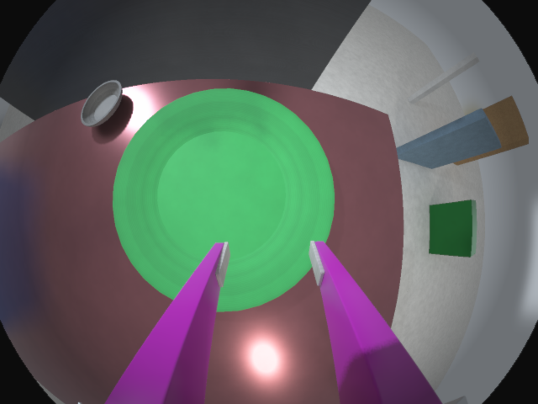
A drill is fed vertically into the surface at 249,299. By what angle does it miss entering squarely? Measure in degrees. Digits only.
19
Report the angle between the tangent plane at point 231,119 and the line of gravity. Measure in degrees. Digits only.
73
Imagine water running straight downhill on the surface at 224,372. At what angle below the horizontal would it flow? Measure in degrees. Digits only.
0
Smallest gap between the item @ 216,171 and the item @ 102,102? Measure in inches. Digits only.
3
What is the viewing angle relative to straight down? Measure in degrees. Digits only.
12
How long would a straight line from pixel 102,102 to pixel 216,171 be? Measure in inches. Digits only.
9
